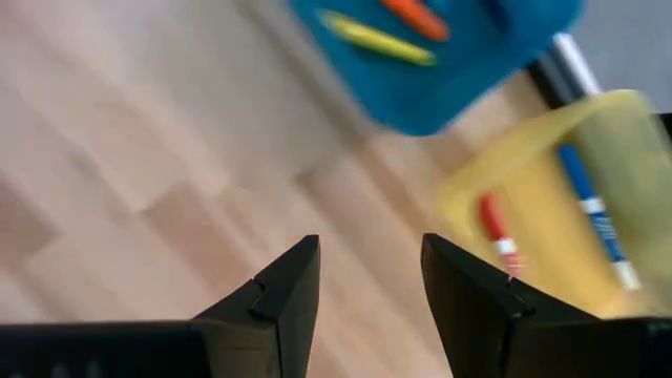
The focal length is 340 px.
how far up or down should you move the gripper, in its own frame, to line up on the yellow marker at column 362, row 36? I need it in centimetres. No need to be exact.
up by 7 centimetres
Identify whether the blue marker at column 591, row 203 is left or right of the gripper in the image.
right
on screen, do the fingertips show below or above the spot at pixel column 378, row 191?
below
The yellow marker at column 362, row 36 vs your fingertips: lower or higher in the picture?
higher
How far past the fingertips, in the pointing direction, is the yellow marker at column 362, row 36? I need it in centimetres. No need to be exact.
15 centimetres
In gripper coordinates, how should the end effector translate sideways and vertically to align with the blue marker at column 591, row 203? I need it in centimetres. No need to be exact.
right by 18 centimetres / down by 4 centimetres
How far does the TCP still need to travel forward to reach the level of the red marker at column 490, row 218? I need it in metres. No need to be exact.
0.13 metres
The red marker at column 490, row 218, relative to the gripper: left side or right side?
right
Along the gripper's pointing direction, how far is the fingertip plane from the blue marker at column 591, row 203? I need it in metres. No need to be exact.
0.14 metres
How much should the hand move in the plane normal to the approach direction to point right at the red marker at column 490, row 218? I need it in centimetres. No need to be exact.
right by 10 centimetres / down by 5 centimetres
